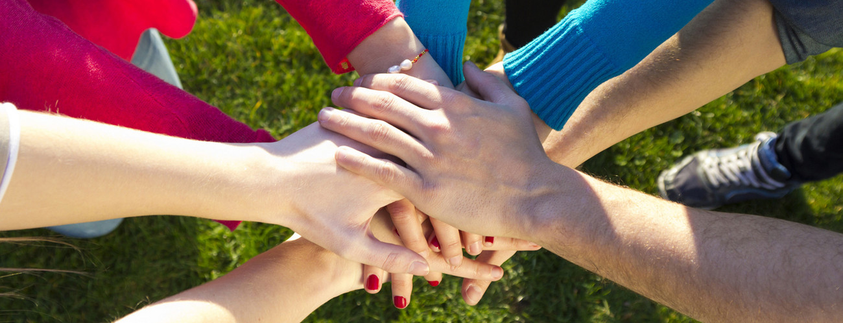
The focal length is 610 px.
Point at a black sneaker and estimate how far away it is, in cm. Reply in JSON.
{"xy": [727, 176], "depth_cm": 116.2}
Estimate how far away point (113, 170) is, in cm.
64.4
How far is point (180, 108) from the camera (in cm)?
76.1
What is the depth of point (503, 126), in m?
0.806
